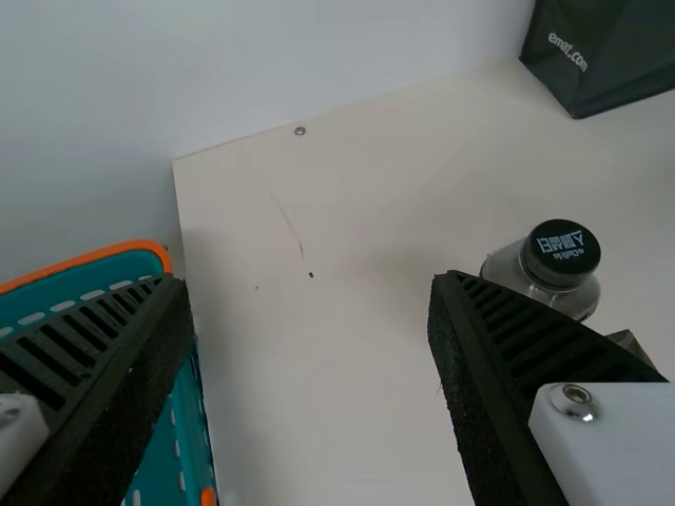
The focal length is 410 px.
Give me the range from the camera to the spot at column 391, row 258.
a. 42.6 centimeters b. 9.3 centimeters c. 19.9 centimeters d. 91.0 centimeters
a
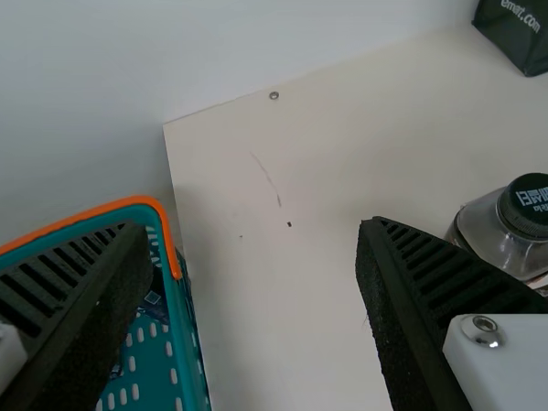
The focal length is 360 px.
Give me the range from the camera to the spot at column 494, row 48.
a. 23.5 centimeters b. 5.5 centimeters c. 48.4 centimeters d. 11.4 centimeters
c
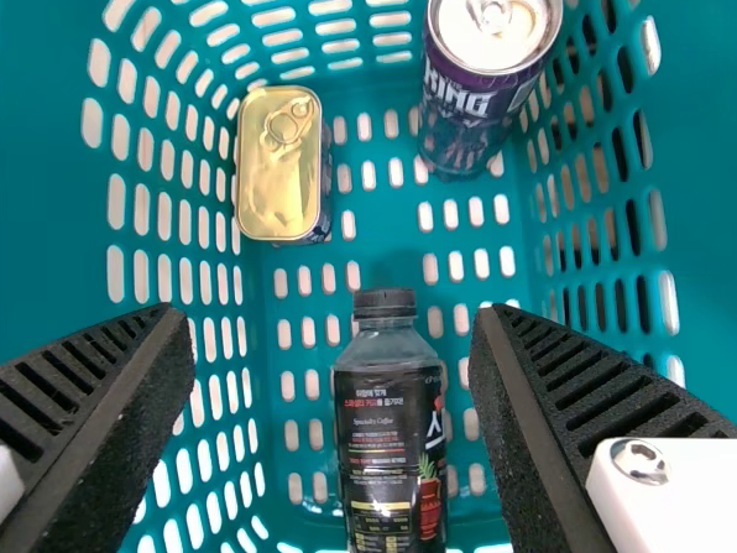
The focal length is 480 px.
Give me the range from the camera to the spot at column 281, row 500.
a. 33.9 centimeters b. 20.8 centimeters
a
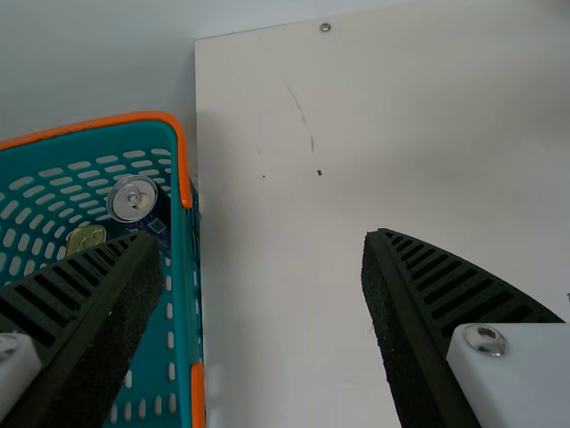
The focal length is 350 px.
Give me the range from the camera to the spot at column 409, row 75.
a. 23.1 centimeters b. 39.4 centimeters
b
